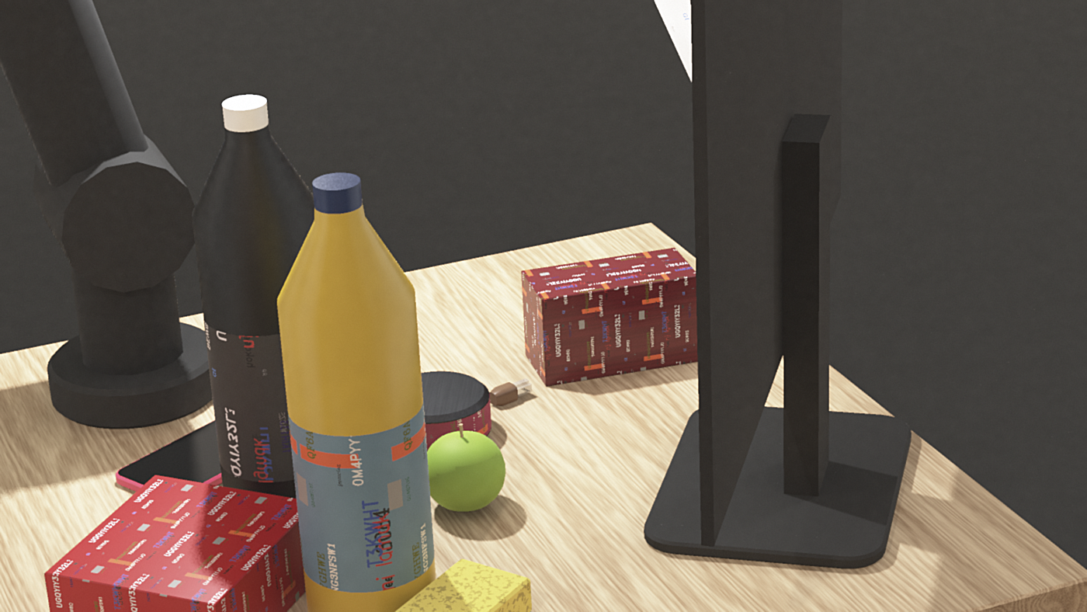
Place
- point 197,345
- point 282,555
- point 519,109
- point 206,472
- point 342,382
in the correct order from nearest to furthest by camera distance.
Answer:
point 342,382 < point 282,555 < point 206,472 < point 197,345 < point 519,109

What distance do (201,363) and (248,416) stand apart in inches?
8.97

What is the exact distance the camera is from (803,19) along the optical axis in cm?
167.6

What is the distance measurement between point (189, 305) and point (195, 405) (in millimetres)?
2130

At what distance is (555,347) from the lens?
1901mm

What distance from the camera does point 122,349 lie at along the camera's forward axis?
1.878 meters

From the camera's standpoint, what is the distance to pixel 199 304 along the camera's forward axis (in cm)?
400.2

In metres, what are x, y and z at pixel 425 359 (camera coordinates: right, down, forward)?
(-0.098, 0.045, 1.969)

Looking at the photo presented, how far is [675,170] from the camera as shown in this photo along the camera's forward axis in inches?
175.88

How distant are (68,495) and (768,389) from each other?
540 mm

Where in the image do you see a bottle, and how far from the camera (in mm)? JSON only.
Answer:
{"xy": [243, 290], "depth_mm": 1641}

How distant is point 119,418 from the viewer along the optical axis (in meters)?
1.870

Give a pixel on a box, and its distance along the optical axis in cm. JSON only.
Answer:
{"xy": [185, 554], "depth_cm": 158.0}

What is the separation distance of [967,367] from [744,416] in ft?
7.175

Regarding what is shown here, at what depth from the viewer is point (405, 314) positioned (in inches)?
59.11

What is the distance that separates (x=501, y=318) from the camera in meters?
2.037

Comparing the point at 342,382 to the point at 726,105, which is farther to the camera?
the point at 342,382

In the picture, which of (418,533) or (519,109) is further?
(519,109)

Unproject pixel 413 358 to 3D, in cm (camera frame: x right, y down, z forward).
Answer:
(-8.3, 3.3, 152.0)
